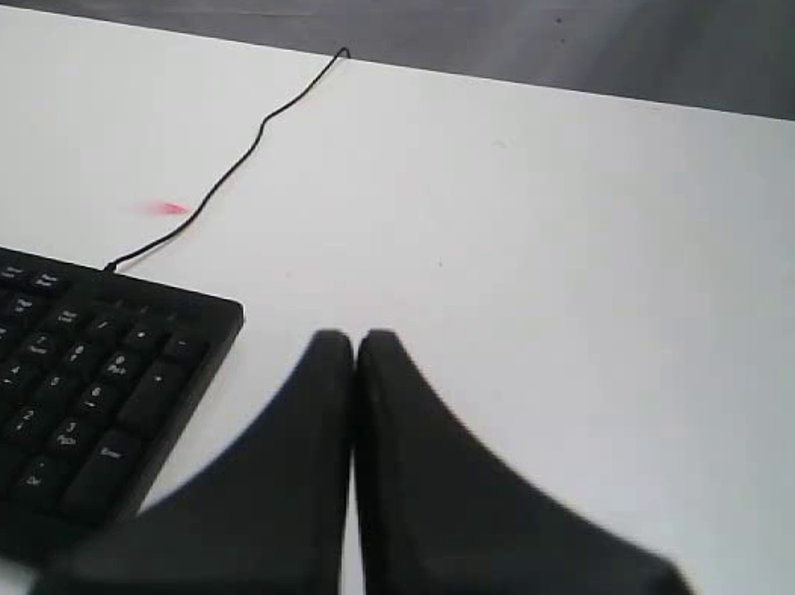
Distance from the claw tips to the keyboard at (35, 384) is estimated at 24.0 cm.
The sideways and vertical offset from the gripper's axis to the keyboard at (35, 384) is 13.0 cm to the left and 10.4 cm down.
